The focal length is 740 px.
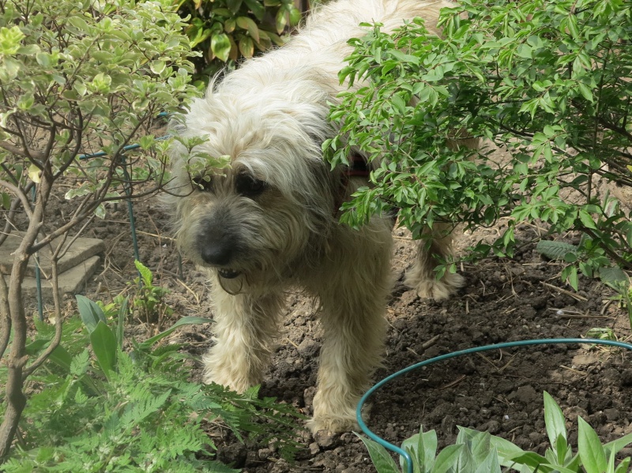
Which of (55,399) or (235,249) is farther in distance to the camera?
(235,249)

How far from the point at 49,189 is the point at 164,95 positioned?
0.41m

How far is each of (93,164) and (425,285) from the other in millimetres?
2164

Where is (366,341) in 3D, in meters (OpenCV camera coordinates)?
(0.22, 0.45, 3.17)

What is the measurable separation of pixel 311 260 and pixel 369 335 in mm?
510

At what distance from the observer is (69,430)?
218 cm

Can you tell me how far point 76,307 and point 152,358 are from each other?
1.34 meters

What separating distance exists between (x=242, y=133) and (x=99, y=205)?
0.57m

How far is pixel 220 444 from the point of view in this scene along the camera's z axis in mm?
2895

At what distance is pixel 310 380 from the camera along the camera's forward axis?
3.46m

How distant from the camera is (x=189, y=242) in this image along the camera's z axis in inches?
105

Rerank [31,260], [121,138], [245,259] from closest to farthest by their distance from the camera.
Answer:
[121,138]
[245,259]
[31,260]

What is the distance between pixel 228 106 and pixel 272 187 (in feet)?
1.09

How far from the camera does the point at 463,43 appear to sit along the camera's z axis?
2.12 metres

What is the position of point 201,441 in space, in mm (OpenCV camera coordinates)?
(-333, 594, 2139)

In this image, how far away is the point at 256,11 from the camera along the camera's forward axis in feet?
16.7

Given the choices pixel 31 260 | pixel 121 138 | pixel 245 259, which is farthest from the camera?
pixel 31 260

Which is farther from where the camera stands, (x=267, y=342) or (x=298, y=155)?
(x=267, y=342)

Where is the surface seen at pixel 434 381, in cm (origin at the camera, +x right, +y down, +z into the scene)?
(54, 65, 334)

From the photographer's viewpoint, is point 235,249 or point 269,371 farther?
point 269,371

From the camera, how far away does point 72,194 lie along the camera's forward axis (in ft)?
7.62

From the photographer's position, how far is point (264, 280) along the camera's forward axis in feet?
9.25

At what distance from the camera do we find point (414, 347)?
365 centimetres
